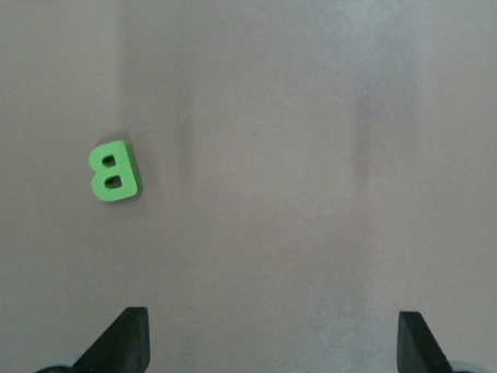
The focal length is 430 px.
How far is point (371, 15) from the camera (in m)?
0.226
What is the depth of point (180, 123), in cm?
23.5
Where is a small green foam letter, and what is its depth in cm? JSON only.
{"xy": [116, 182], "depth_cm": 23.7}
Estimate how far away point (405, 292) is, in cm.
23.5
